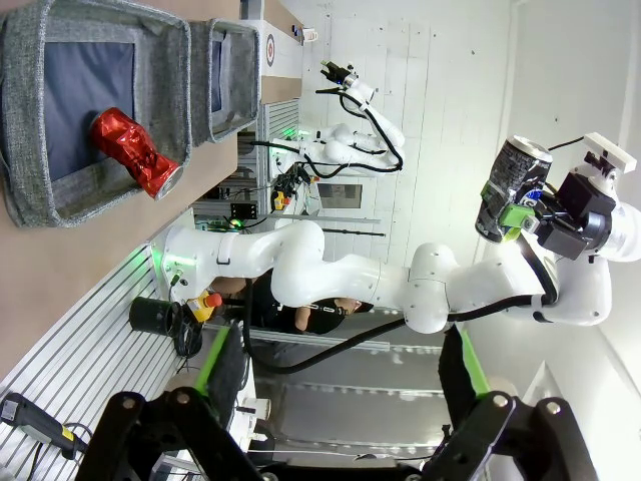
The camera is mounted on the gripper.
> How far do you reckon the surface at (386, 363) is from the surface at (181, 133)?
3.48 m
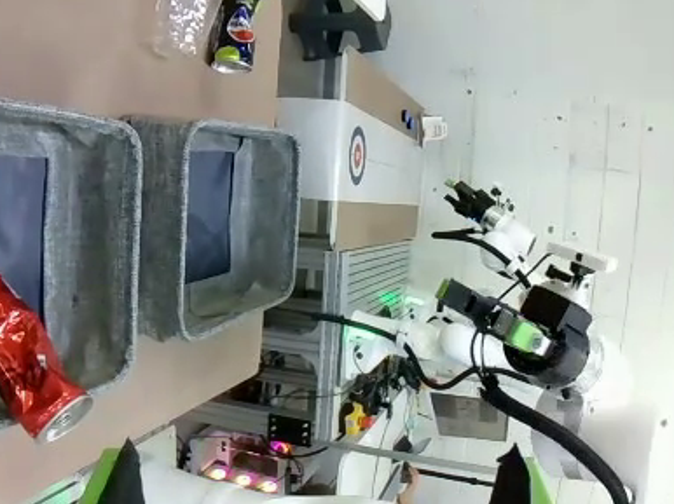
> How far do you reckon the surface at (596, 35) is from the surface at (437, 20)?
0.96 m
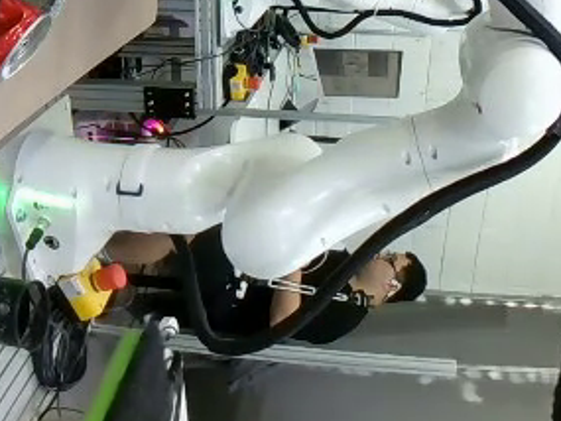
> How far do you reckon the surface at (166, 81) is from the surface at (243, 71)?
0.25 m
